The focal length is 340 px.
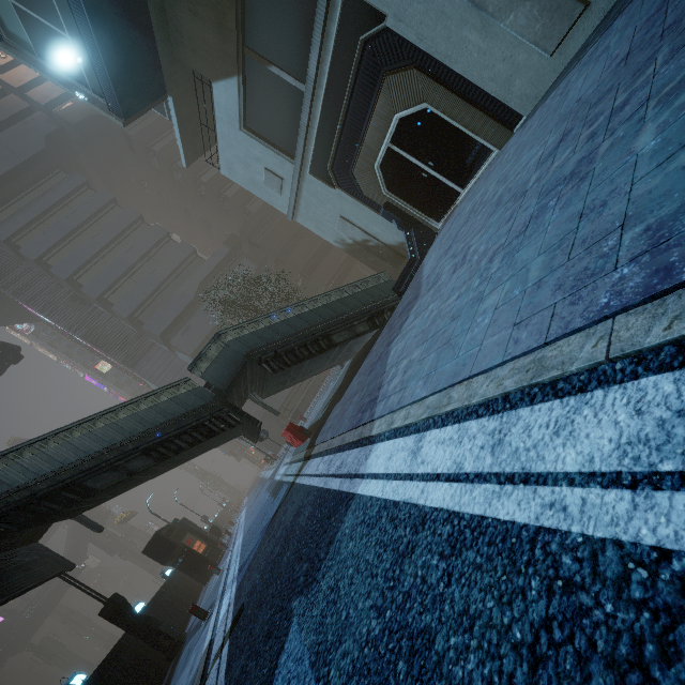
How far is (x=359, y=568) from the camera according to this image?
113 inches

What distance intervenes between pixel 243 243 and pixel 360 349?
26.2m

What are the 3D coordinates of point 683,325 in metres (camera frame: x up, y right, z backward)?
(0.07, 1.39, -1.40)

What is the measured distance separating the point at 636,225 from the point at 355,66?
11.0 meters

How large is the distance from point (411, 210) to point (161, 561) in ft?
68.7

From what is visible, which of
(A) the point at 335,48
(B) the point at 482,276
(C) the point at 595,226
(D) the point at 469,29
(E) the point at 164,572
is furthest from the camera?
(E) the point at 164,572

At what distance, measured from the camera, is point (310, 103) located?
37.7 ft

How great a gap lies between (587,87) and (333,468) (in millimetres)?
7086

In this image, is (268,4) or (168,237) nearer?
(268,4)

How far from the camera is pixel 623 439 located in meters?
1.38

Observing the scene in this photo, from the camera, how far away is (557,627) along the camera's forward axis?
1.20 m

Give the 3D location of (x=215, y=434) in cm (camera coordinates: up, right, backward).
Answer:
(-247, -342, -923)

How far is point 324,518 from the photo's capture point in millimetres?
4727

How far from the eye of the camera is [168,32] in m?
12.0

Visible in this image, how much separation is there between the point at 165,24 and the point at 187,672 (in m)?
19.0

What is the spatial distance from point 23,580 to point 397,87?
17.5m

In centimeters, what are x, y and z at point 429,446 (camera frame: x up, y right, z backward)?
(-91, 76, -299)

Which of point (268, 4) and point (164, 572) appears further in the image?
point (164, 572)

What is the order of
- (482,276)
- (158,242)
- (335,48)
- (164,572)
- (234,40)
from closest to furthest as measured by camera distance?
(482,276), (335,48), (234,40), (164,572), (158,242)

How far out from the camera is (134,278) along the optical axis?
3058 centimetres

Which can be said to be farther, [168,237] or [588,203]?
[168,237]

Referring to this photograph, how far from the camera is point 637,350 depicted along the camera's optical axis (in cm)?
155

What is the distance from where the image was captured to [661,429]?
4.14 ft
